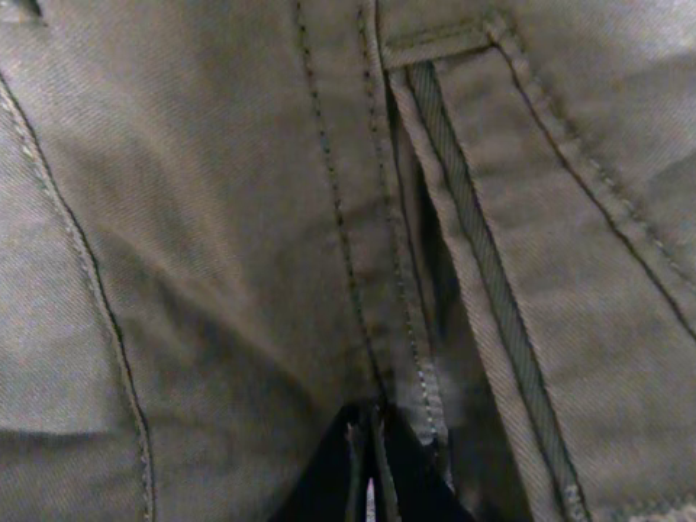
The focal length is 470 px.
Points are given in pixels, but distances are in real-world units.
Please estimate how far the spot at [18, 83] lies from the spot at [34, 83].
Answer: 3 millimetres
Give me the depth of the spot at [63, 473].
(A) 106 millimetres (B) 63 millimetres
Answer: A
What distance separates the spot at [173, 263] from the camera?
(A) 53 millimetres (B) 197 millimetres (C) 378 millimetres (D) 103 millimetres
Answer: D
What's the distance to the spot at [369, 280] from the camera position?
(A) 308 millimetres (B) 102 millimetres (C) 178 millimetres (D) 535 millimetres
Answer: B
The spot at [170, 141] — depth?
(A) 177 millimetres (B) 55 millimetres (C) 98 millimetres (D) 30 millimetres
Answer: C
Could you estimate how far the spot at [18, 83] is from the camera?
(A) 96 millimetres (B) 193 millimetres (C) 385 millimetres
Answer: A
